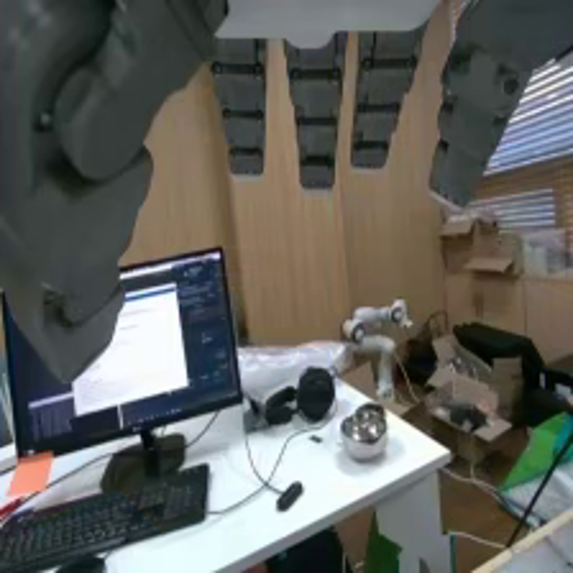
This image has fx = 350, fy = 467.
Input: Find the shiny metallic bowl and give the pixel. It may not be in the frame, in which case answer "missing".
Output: (364, 438)
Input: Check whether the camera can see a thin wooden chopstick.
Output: No.
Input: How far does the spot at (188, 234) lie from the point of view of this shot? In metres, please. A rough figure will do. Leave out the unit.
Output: 2.6
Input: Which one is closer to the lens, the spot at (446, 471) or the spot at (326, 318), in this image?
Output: spot at (446, 471)
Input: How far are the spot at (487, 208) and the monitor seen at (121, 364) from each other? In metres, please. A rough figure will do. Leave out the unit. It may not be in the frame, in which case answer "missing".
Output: 2.9
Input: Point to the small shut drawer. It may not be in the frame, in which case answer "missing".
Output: missing
